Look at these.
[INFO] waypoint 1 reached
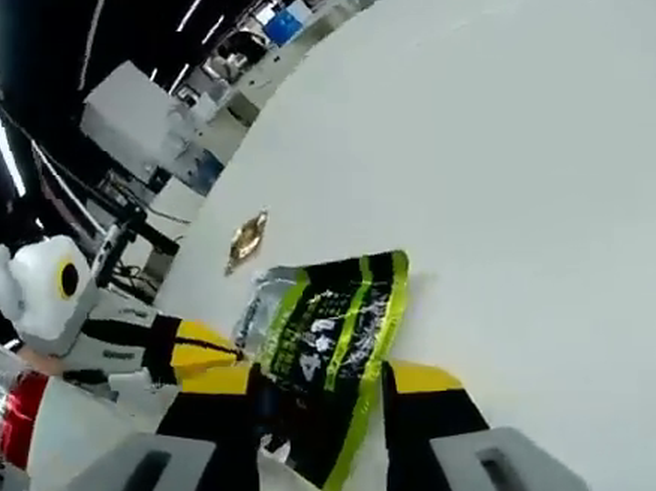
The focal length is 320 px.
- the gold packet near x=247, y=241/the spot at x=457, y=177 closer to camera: the spot at x=457, y=177
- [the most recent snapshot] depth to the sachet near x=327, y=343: 16 centimetres
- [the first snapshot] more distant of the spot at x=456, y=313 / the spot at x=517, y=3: the spot at x=517, y=3
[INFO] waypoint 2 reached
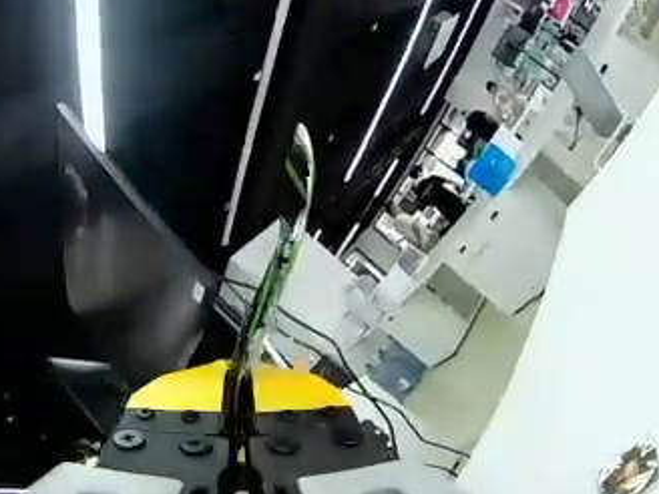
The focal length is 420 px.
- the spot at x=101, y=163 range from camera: 46 centimetres
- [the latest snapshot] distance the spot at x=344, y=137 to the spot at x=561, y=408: 472 centimetres
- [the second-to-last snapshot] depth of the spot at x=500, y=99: 16 centimetres
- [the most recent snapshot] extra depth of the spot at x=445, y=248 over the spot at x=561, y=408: 298 centimetres
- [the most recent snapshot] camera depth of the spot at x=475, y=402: 252 centimetres
